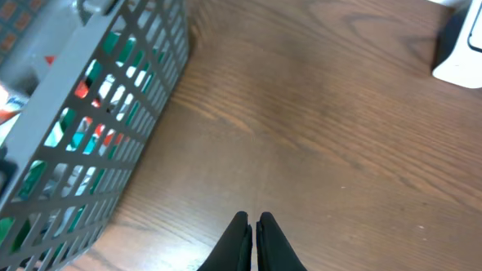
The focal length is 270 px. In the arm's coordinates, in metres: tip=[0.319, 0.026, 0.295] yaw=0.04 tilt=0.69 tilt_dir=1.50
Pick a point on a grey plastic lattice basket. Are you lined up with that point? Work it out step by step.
Grey plastic lattice basket: pixel (46, 233)
Spot straight below the gripper: (232, 202)
Gap right in the picture ≈ -0.147 m
Gap up in the picture ≈ -0.020 m
Picture right, in the arm's axes = (cos(yaw), sin(yaw)) = (cos(0.04), sin(0.04)) = (0.999, 0.040)
Picture up, in the arm's axes = (-sin(yaw), cos(yaw)) = (-0.040, 0.999)
Move = gap right * picture right + gap up * picture up = -0.147 * (0.999, 0.040) + (-0.020) * (-0.040, 0.999) = (-0.146, -0.026) m
New position = tip + move = (0.319, 0.026) + (-0.146, -0.026) = (0.173, 0.000) m
Distance to move = sqrt((-0.146)^2 + (-0.026)^2) = 0.148 m
Lined up (within 0.02 m)? 0.148 >= 0.02, so no
